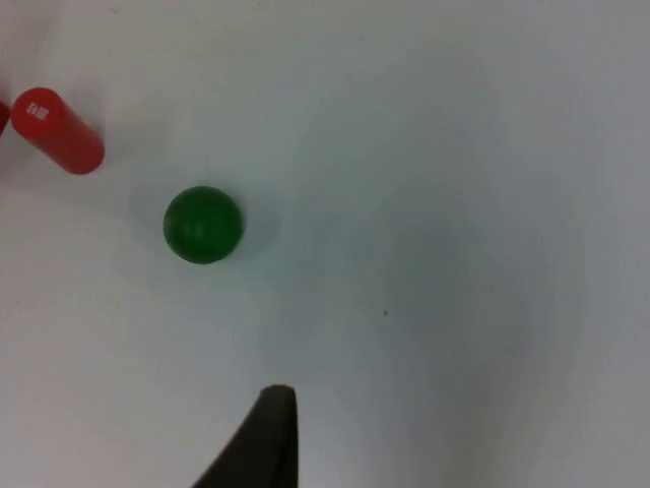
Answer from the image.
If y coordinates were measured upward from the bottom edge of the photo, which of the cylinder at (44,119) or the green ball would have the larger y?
the cylinder
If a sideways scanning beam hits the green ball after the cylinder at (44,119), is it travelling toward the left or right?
right
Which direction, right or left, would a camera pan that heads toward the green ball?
left
